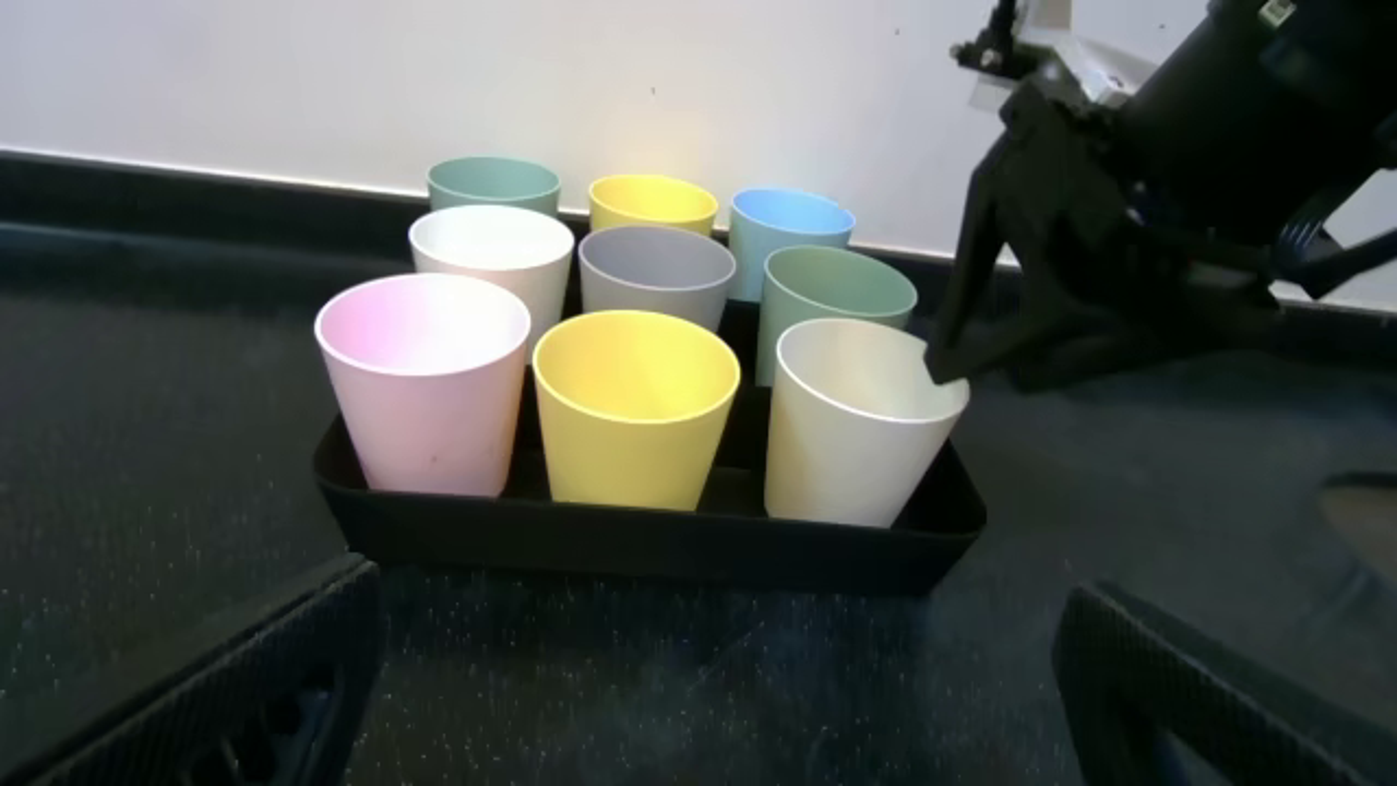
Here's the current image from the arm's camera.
If this photo is mirrored horizontally, which side of the white cup at x=865, y=415 will the pink cup at x=424, y=330 be on, left or right?
Answer: right
Which side of the yellow cup at x=638, y=374, left or right in the camera view, faces away from the pink cup at x=424, y=330?
Answer: right
If someone named the wrong side of the white cup at x=865, y=415 for the yellow cup at x=638, y=374 from the camera's view, which side would the error say: left or right?
Answer: right
